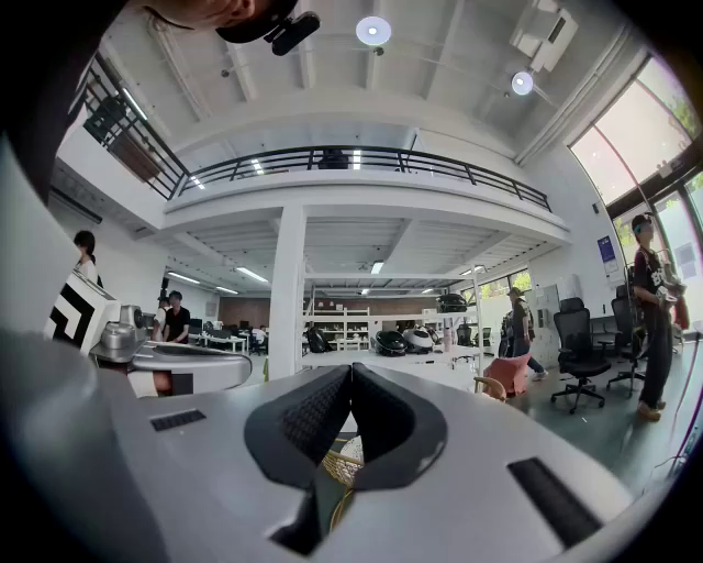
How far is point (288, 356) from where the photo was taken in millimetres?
1343

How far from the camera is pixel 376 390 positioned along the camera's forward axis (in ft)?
0.252

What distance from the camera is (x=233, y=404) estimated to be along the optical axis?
0.160 feet

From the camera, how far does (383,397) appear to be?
7.1 centimetres

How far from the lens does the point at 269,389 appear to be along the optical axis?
6.5 centimetres

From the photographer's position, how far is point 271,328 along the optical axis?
1.411m
